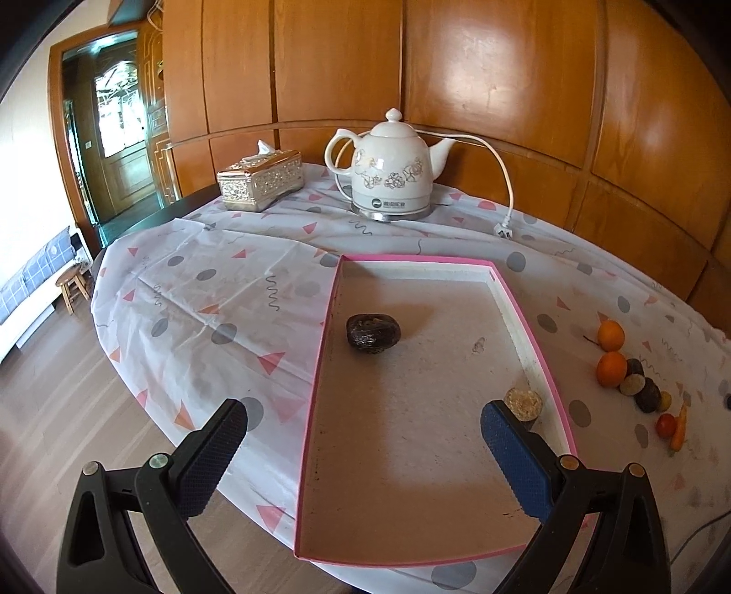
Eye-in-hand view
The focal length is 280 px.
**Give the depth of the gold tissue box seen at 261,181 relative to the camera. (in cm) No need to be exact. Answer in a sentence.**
Relative to the camera, the gold tissue box seen at 261,181 sits at a depth of 49 centimetres.

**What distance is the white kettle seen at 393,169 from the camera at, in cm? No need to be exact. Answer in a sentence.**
The estimated depth of the white kettle seen at 393,169 from the camera is 40 centimetres.

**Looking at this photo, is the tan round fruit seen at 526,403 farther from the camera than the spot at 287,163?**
No.

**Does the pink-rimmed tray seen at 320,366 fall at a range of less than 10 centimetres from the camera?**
No.

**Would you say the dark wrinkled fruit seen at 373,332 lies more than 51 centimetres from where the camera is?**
No.

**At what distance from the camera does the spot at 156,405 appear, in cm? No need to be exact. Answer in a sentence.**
The spot at 156,405 has a depth from the camera of 22 centimetres.

